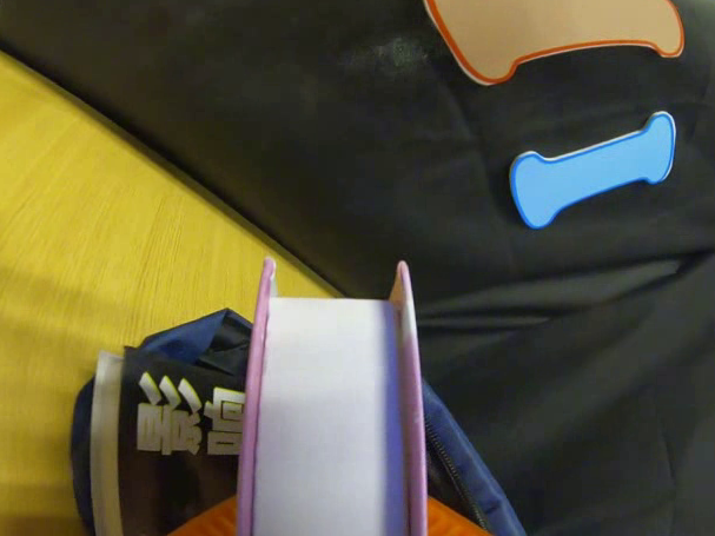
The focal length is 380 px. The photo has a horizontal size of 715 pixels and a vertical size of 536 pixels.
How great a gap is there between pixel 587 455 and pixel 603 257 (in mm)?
387

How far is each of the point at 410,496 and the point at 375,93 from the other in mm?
337

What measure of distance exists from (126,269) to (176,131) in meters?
0.168

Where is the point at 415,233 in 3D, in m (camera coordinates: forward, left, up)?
(0.490, -0.075, 0.052)

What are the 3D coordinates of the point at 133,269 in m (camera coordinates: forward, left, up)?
(0.276, 0.185, 0.006)

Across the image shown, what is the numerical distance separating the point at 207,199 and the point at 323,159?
0.504ft

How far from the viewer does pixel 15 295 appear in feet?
0.550

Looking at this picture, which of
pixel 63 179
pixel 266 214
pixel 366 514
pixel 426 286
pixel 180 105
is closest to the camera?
pixel 366 514

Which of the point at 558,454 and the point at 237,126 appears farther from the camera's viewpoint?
the point at 558,454

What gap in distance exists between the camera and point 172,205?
36.0cm

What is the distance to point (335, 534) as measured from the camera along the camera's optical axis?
0.062 metres

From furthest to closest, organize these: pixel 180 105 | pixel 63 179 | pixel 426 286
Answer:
pixel 426 286 > pixel 180 105 > pixel 63 179

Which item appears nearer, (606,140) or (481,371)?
(606,140)

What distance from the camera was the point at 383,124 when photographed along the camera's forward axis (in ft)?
1.117

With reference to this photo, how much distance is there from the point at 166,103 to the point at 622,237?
2.109ft

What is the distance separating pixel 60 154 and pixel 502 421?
2.494 ft

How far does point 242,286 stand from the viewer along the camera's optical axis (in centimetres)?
41.2

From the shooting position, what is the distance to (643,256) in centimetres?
54.8

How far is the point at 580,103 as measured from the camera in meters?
0.303

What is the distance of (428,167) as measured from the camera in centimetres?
39.4

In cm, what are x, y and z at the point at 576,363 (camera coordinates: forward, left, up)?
(59.3, -40.9, -18.1)

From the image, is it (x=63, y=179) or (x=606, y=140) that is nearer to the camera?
(x=63, y=179)

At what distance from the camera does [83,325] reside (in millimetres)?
208
